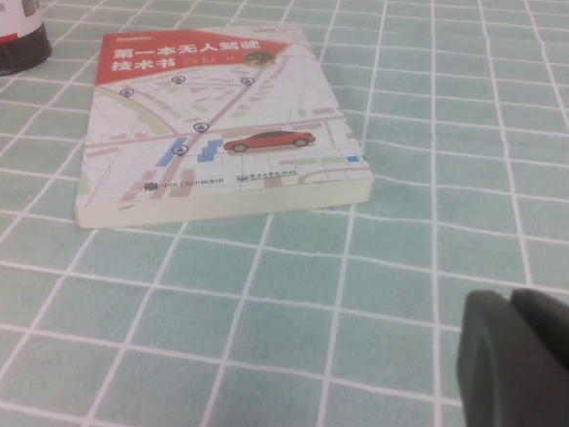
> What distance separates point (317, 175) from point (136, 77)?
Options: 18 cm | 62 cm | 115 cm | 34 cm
18 cm
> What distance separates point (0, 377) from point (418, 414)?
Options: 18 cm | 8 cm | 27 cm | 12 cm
18 cm
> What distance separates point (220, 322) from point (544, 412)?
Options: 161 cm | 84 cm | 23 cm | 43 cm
23 cm
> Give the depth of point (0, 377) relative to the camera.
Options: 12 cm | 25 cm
25 cm
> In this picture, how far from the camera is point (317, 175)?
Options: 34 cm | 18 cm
34 cm
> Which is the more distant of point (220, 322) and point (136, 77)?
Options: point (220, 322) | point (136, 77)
point (136, 77)
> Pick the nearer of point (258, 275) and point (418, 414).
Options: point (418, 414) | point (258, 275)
point (418, 414)
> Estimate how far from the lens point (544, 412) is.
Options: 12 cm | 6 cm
6 cm
